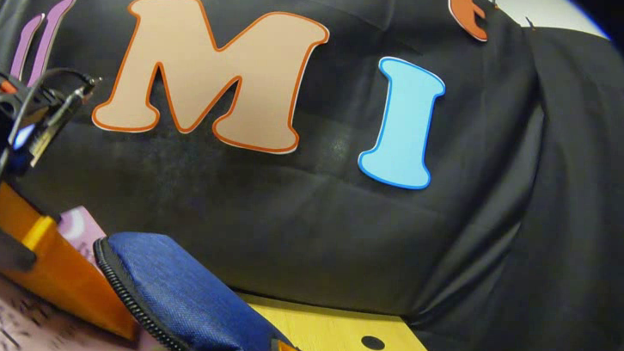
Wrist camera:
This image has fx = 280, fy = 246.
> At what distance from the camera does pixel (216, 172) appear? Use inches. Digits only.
17.6
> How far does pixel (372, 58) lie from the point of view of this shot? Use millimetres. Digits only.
497
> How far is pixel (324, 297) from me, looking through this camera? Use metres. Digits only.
0.536
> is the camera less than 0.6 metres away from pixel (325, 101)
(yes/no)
Yes.
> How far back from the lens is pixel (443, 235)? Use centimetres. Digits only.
56.6
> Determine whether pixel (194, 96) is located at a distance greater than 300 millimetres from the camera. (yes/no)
Yes.
